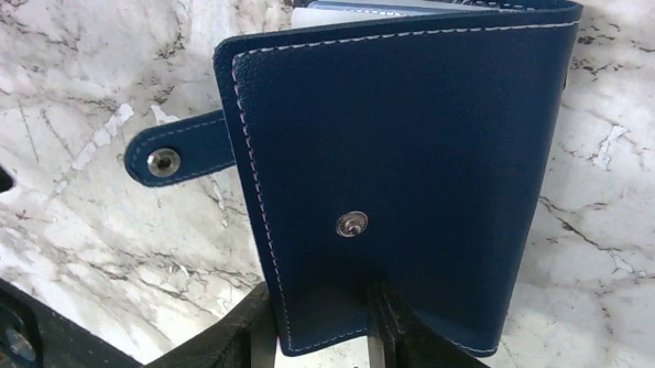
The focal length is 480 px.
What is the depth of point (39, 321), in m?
0.345
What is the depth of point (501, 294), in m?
0.140
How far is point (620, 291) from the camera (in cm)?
13.5
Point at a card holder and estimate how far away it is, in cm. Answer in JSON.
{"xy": [390, 114], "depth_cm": 10.5}
